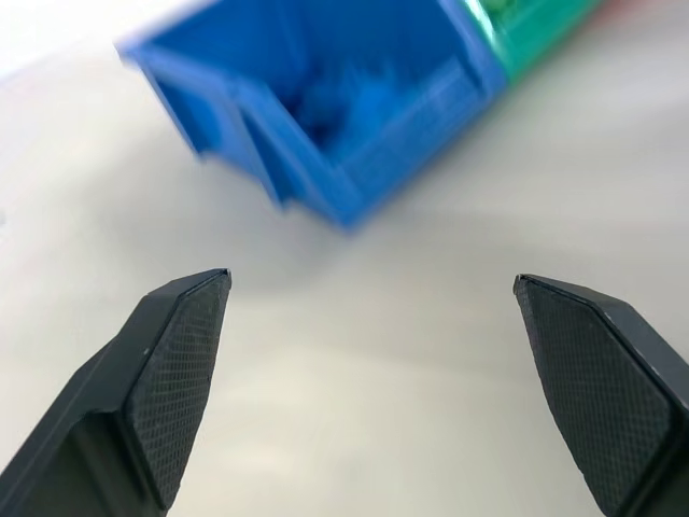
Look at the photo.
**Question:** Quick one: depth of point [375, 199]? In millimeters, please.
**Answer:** 194 millimeters

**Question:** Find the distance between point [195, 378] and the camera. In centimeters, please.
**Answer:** 7.8 centimeters

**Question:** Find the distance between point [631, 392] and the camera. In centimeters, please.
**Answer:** 6.4 centimeters

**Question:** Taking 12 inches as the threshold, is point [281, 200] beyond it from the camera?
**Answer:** No

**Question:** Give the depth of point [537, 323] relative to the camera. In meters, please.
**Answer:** 0.092 meters

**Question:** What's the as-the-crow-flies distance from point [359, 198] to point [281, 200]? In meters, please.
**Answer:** 0.058 meters

